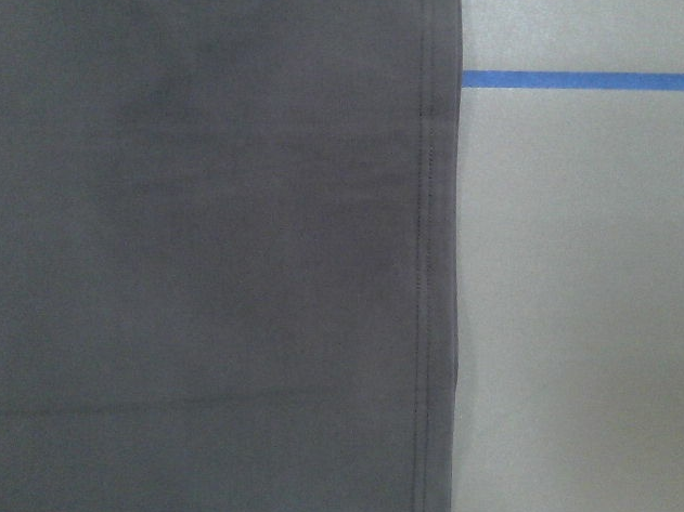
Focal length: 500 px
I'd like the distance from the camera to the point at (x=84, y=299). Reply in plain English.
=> Roughly 294mm.
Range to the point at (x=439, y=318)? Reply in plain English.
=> 285mm.
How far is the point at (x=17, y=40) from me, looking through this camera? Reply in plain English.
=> It's 307mm away.
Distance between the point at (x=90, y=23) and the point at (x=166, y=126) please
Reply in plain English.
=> It comes to 82mm.
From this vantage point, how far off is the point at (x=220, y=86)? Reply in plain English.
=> Maybe 297mm.
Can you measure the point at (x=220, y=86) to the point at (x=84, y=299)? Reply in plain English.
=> roughly 149mm
